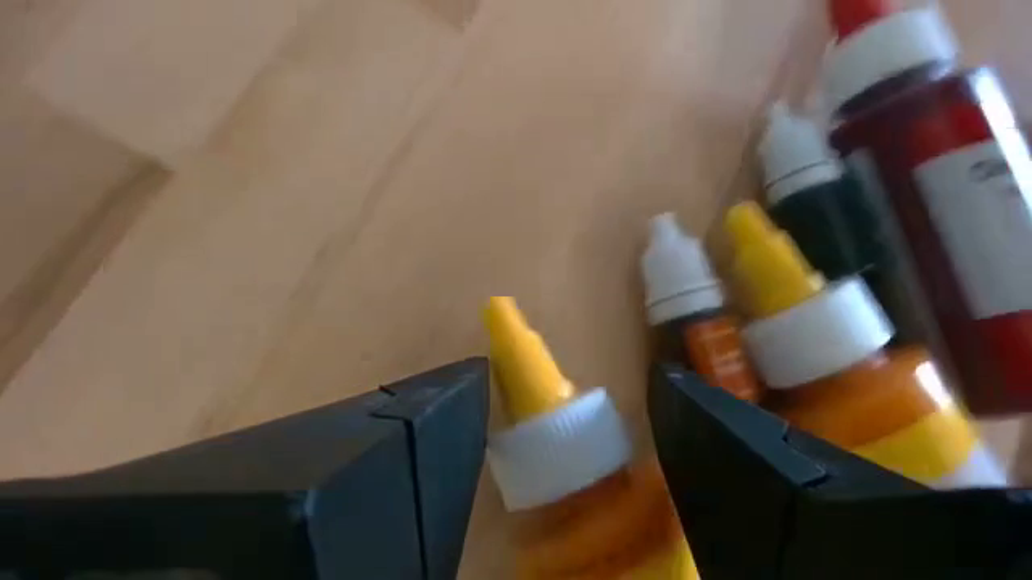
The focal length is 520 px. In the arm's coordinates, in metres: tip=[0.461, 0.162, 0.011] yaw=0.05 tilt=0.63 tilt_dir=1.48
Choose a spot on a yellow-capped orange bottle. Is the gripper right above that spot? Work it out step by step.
Yellow-capped orange bottle: pixel (549, 459)
Spot straight below the gripper: (576, 381)
Offset right in the image ≈ -0.007 m
Offset up in the image ≈ -0.016 m
Image right, in the arm's axes = (cos(yaw), sin(yaw)) = (cos(0.05), sin(0.05)) = (0.999, 0.050)
Image up, in the arm's axes = (-sin(yaw), cos(yaw)) = (-0.050, 0.999)
Move = offset right × image right + offset up × image up = -0.007 × (0.999, 0.050) + (-0.016) × (-0.050, 0.999) = (-0.006, -0.016) m
New position = tip + move = (0.461, 0.162) + (-0.006, -0.016) = (0.455, 0.146) m
Length of the move = √((-0.006)² + (-0.016)²) = 0.017 m
Lined up (within 0.02 m)? 0.017 < 0.02, so yes
